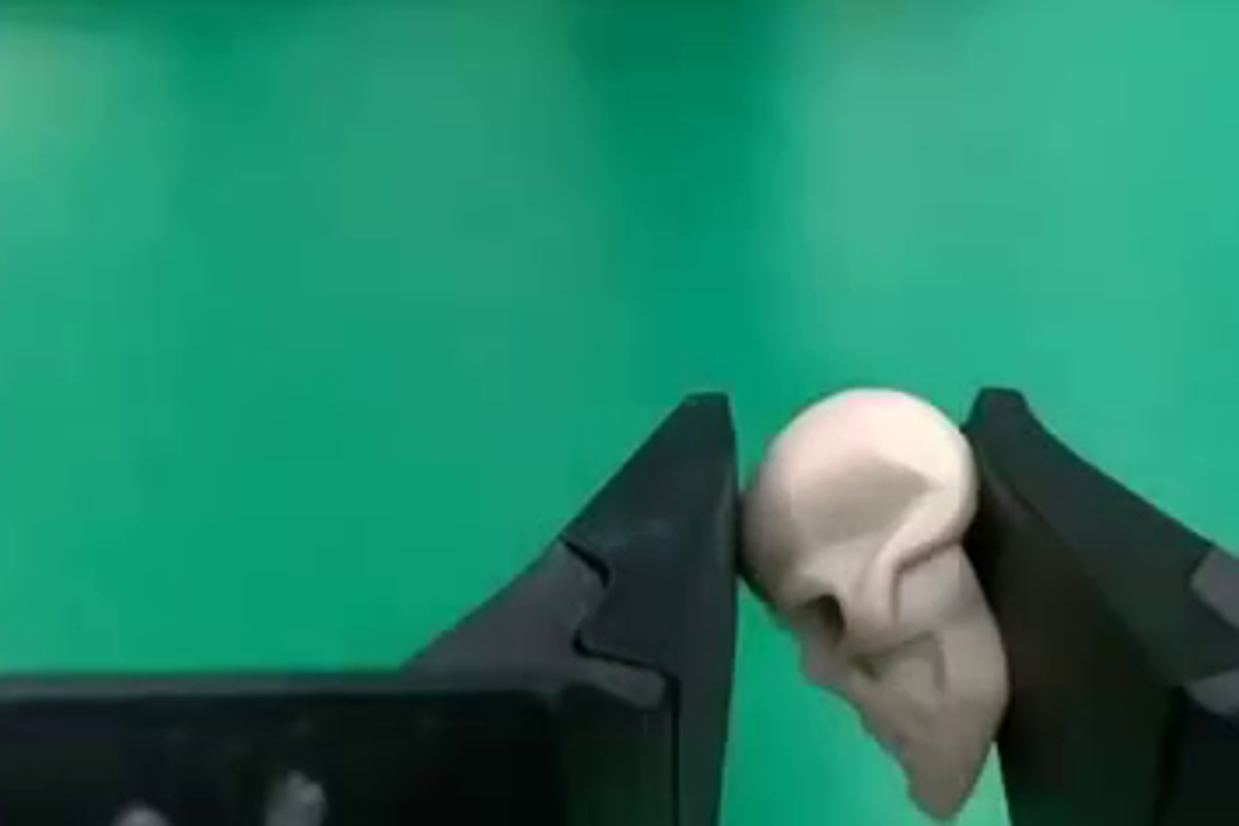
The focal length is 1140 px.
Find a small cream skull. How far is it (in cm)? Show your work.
Location: (866, 575)
Edges: (784, 623), (981, 591)
Size in pixels = sqrt((981 - 784)**2 + (623 - 591)**2) = 200 px
Actual size ~ 1.6 cm
Depth = focal length * actual size / size in pixels = 1140 * 1.6 / 200 = 9.1 cm
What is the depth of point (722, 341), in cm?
25.5
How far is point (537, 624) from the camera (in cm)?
6.3
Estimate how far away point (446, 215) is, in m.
0.271
